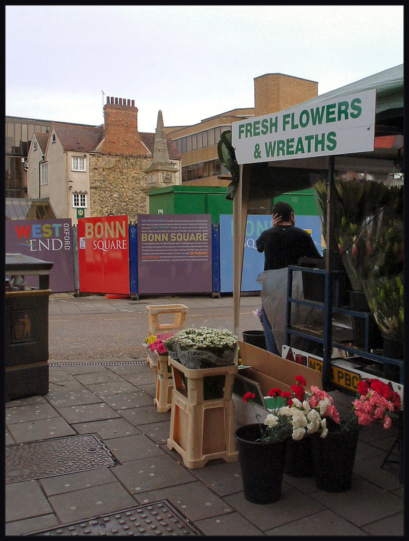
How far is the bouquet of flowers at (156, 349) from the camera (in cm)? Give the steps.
Opposite edges: (151, 332), (151, 367)
True size ≈ 34.9 cm
Size in pixels = 367 - 332 = 35 px
Focal length ≈ 530 px
Distance = focal length · true size / size in pixels = 530 · 34.9 / 35 = 528.5 cm
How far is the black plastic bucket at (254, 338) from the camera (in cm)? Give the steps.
Opposite edges: (242, 340), (265, 340)
True size ≈ 25.9 cm
Size in pixels = 265 - 242 = 23 px
Distance = focal length · true size / size in pixels = 530 · 25.9 / 23 = 596.8 cm
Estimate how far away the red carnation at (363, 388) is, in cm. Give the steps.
Opposite edges: (363, 379), (363, 395)
True size ≈ 10.9 cm
Size in pixels = 395 - 379 = 16 px
Distance = focal length · true size / size in pixels = 530 · 10.9 / 16 = 361.1 cm
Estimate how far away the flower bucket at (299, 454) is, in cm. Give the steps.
Opposite edges: (306, 435), (306, 478)
True size ≈ 30.3 cm
Size in pixels = 478 - 435 = 43 px
Distance = focal length · true size / size in pixels = 530 · 30.3 / 43 = 373.5 cm
